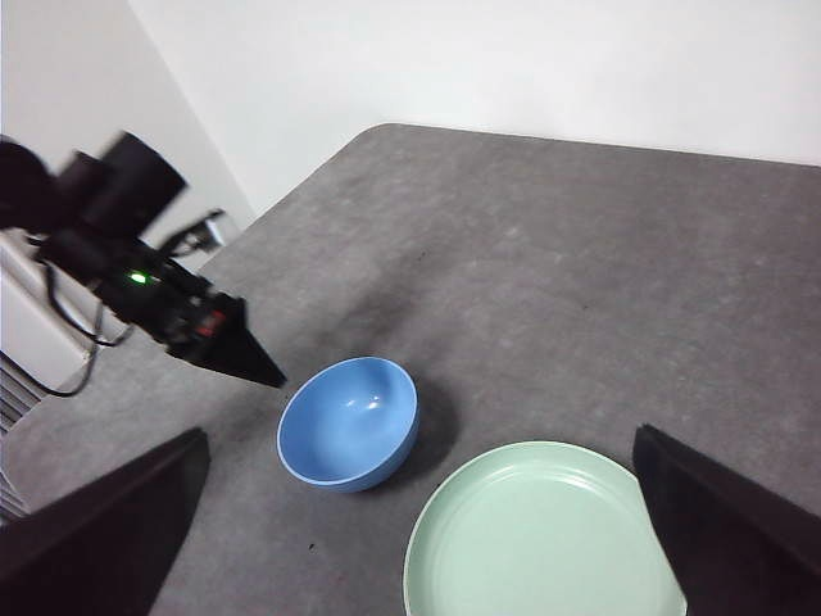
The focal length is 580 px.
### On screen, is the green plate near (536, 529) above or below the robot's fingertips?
The green plate near (536, 529) appears below the robot's fingertips in the camera image.

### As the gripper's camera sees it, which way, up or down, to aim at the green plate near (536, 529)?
It's down.

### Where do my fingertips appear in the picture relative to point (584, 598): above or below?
In the picture, the fingertips are above point (584, 598).

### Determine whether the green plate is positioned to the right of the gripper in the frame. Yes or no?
Yes

